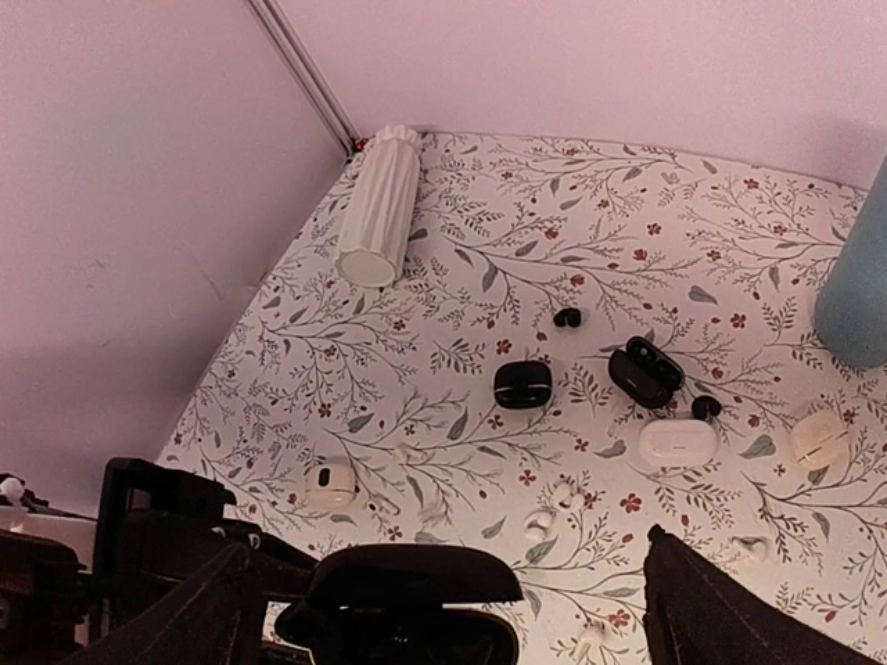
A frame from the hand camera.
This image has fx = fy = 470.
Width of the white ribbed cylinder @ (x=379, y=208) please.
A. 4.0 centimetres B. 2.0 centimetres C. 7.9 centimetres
C.
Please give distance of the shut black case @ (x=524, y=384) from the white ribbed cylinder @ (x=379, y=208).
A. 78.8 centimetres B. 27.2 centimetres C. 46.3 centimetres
B.
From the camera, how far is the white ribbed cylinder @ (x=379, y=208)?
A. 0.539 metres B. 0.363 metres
A.
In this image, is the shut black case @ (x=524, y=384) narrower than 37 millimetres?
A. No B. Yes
A.
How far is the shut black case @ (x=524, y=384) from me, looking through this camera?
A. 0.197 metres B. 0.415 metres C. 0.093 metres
B.
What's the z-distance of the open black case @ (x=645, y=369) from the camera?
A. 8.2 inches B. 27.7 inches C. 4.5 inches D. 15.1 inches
D.
